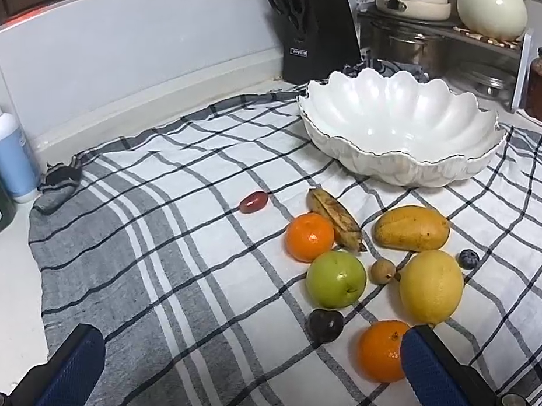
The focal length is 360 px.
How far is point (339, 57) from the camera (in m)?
0.646
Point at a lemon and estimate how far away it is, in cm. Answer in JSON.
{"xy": [430, 287], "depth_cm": 24.8}
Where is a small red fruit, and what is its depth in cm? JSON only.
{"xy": [254, 202], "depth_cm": 39.0}
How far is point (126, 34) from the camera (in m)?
0.499
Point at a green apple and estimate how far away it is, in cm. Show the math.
Location: (336, 279)
Opposite edges: (305, 280), (367, 280)
Size in the image = 367 - 305 = 62 px
Real size ~ 5.0 cm
Distance from the camera = focal length * real size / size in the image = 360 * 5.0 / 62 = 29.0 cm
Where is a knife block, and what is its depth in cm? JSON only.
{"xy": [318, 24], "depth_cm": 56.9}
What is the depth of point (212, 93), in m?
0.641
